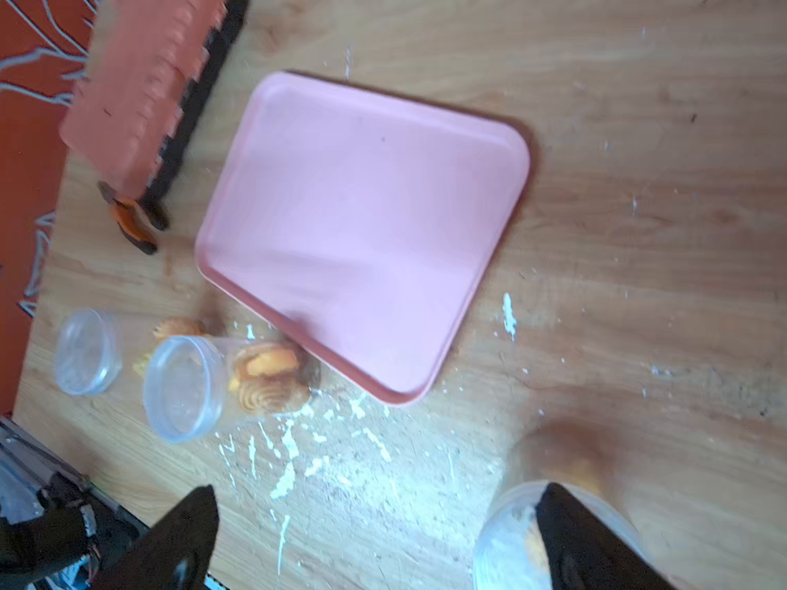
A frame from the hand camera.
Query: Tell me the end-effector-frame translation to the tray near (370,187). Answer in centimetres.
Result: Measured from the fingertips in the tool frame, the tray near (370,187) lies 1.0 cm to the left, 3.5 cm up and 26.6 cm forward.
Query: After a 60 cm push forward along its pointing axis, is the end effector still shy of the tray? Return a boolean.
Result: False
